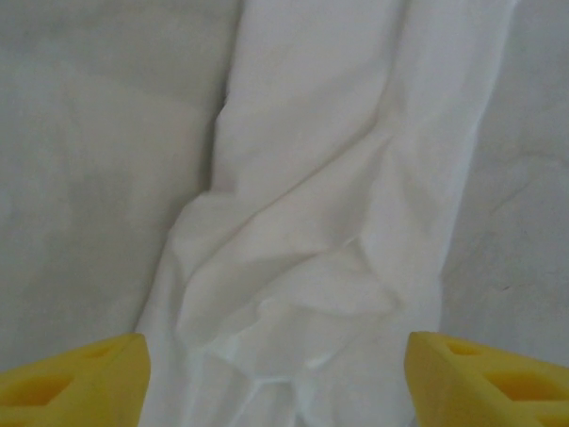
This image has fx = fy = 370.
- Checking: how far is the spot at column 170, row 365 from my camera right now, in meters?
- 0.204 meters.
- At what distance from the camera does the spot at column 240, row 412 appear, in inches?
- 8.8 inches.
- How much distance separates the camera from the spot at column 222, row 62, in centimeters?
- 20.9 centimeters.
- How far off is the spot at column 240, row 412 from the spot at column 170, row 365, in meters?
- 0.055 meters.
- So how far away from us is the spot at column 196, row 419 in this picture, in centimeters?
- 21.1 centimeters.
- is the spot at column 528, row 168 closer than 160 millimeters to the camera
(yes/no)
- No.
